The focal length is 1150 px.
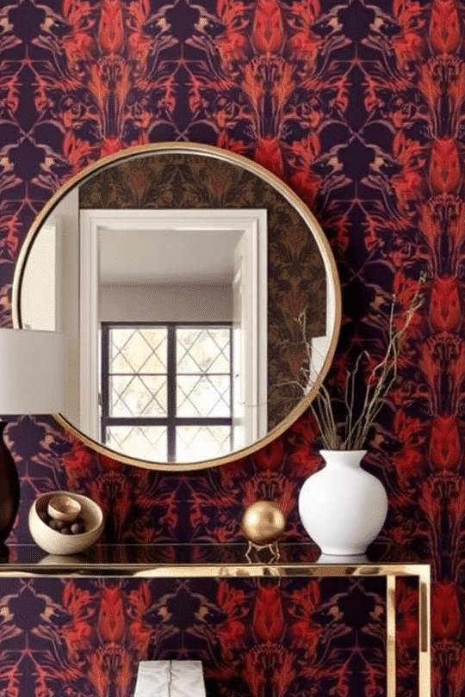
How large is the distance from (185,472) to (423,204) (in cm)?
111

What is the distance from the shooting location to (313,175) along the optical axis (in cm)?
360

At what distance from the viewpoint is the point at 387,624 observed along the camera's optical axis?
3537 mm

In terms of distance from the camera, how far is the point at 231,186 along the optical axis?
11.6 ft

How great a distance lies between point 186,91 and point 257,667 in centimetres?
180

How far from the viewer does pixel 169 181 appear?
352cm

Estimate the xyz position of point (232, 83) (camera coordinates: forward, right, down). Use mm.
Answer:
(3593, 0, -814)

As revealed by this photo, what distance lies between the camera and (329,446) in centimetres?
348

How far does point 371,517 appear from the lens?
10.7ft

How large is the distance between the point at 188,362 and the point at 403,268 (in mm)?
735

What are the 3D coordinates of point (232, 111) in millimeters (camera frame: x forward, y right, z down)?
(3591, -3, -728)

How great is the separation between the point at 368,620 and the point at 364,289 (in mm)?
1034

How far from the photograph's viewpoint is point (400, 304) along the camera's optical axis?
11.8ft

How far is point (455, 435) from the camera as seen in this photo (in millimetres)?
3596

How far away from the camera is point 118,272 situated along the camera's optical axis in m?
3.48

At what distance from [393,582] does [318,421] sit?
1.76ft

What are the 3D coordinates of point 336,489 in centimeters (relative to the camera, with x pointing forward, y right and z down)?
(325, 29, 40)

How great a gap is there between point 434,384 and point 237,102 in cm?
106
